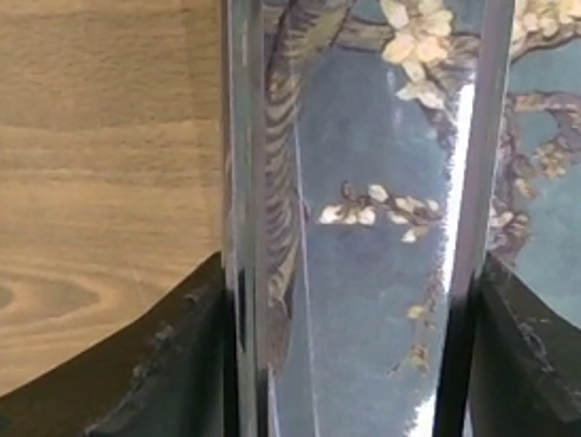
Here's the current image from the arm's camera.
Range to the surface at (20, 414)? 3.2 in.
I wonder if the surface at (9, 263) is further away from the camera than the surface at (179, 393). Yes.
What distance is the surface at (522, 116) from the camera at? 8.5 in.
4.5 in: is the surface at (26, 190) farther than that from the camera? Yes.
